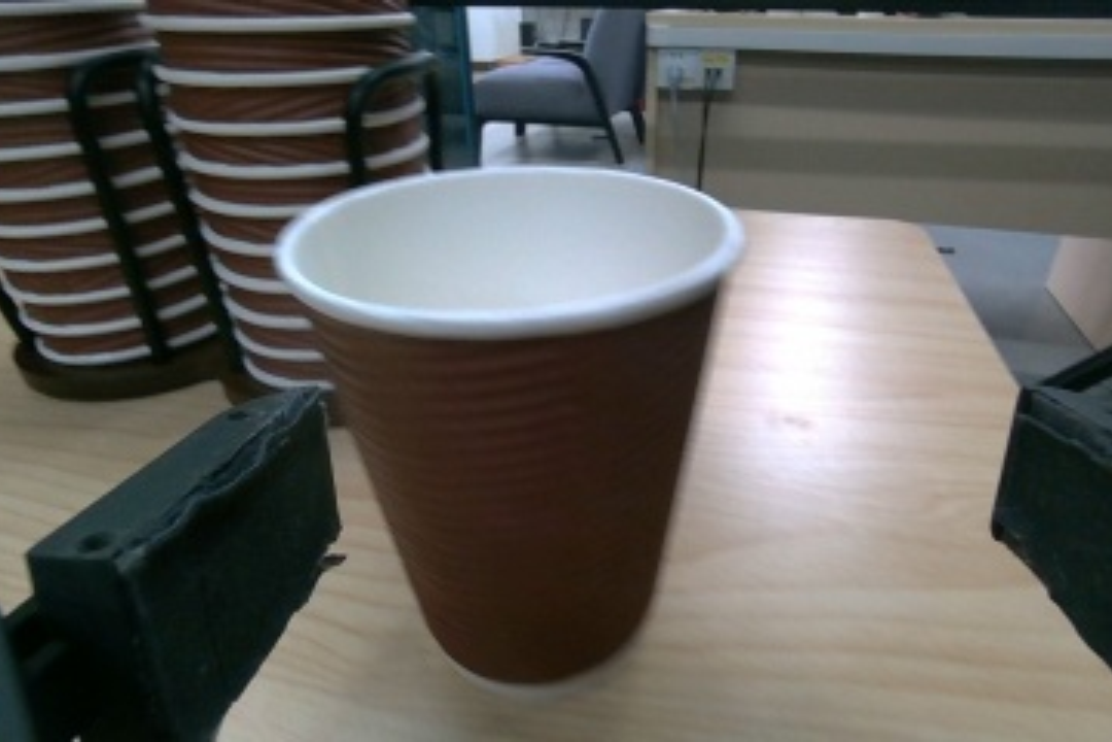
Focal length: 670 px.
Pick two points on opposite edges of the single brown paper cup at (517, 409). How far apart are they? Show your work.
Real size ≈ 7.1 cm
Endpoints: (369, 471), (711, 328)
Size in the image = √((711 - 369)² + (471 - 328)²) = 371 px
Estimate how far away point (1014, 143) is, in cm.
146.9
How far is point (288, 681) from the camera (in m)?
0.166
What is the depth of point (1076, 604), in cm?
7.7
